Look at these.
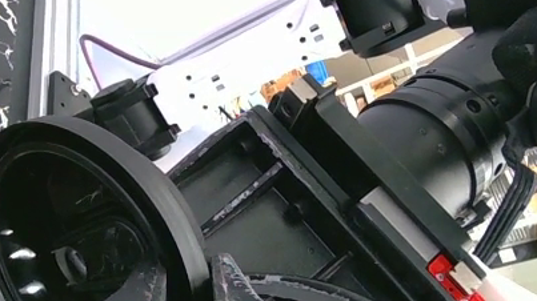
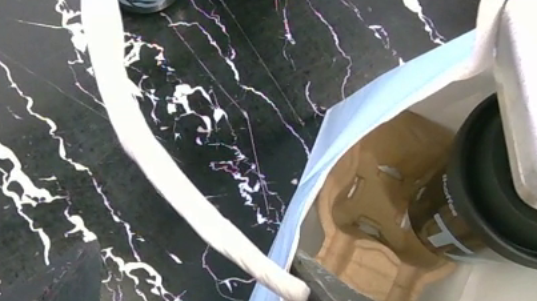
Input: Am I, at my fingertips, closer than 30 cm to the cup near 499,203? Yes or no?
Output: Yes.
